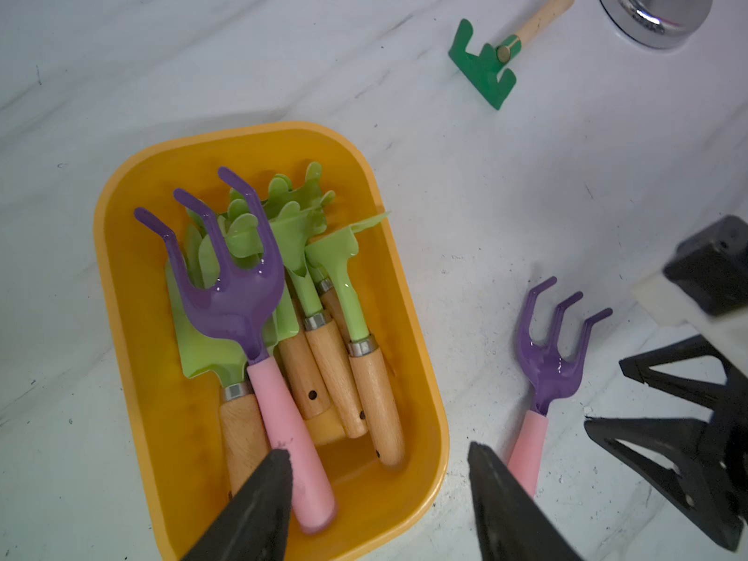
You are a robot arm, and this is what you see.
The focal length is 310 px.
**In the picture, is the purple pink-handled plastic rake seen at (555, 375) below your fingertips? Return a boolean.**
False.

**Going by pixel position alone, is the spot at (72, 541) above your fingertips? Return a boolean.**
False.

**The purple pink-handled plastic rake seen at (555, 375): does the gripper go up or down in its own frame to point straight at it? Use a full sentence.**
In gripper coordinates, the vertical direction toward the purple pink-handled plastic rake seen at (555, 375) is down.

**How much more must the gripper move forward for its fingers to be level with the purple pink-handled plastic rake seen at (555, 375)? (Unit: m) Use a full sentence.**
The approach-axis offset between the TCP and the purple pink-handled plastic rake seen at (555, 375) is 0.149 m.

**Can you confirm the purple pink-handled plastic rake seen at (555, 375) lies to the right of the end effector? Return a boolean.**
true

